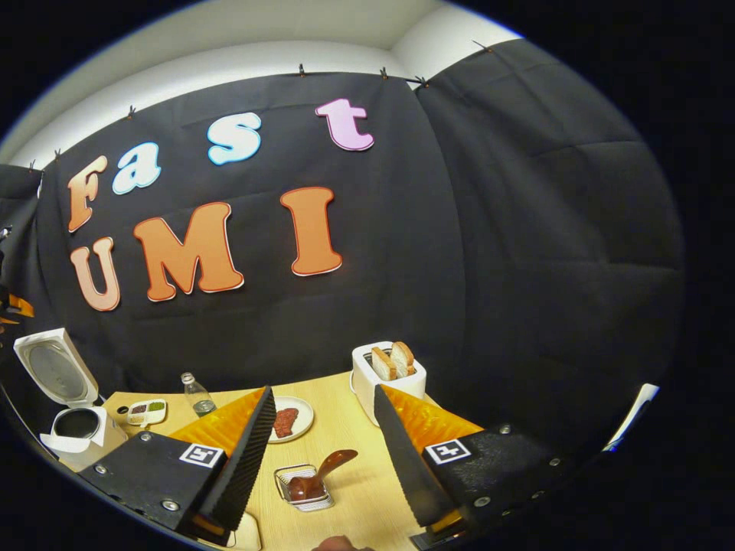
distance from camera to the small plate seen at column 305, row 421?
512 mm

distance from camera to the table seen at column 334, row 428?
490 mm

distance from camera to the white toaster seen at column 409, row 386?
450 mm

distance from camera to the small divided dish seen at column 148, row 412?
425 mm

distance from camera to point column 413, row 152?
827 mm

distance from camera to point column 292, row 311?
748 mm

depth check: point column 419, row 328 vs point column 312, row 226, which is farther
point column 419, row 328

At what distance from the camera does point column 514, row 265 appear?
721 mm

